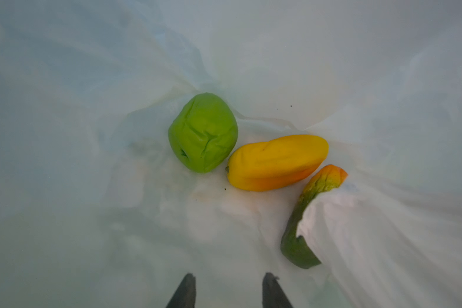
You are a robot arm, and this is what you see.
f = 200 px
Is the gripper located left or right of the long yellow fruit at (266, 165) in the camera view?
left

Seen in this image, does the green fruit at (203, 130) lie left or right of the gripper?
left

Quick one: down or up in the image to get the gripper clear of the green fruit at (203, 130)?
down

